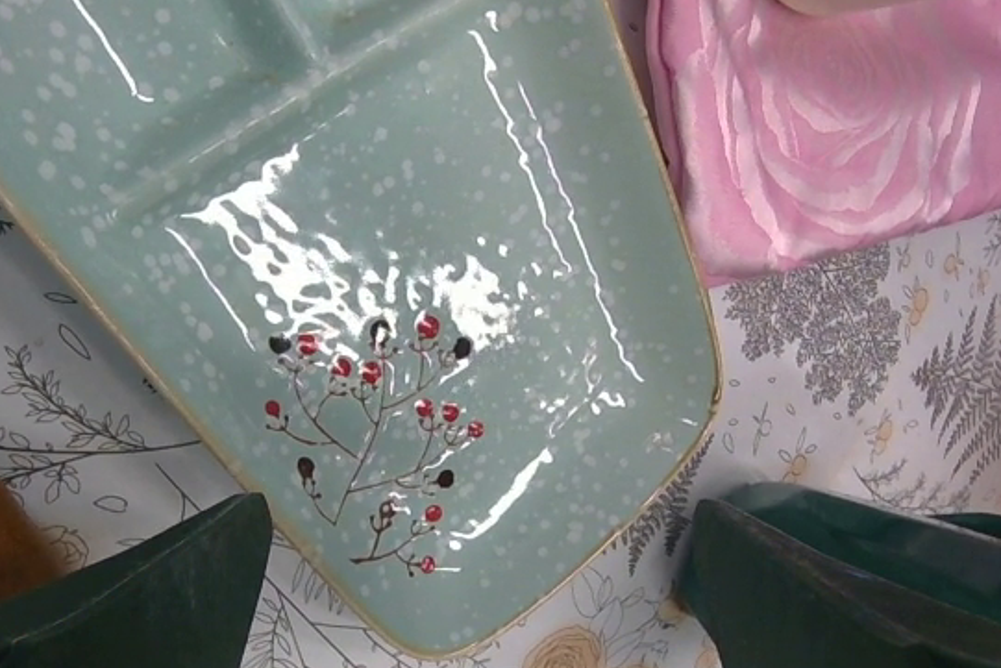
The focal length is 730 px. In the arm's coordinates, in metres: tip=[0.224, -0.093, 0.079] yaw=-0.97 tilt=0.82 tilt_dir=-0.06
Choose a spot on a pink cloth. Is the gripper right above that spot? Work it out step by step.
Pink cloth: pixel (822, 136)
Going straight down, the gripper lands at: (377, 456)
Error right in the picture ≈ 0.160 m
Error up in the picture ≈ 0.088 m
Picture right, in the arm's axes = (cos(yaw), sin(yaw)) = (cos(-0.97), sin(-0.97)) = (0.565, -0.825)
Picture up, in the arm's axes = (-sin(yaw), cos(yaw)) = (0.825, 0.565)
Move = error right × picture right + error up × picture up = 0.160 × (0.565, -0.825) + 0.088 × (0.825, 0.565) = (0.163, -0.082) m
Target = tip + move = (0.224, -0.093) + (0.163, -0.082) = (0.387, -0.175) m
Distance to move = √(0.163² + (-0.082)²) = 0.182 m
Lined up (within 0.02 m)? 0.182 ≥ 0.02, so no
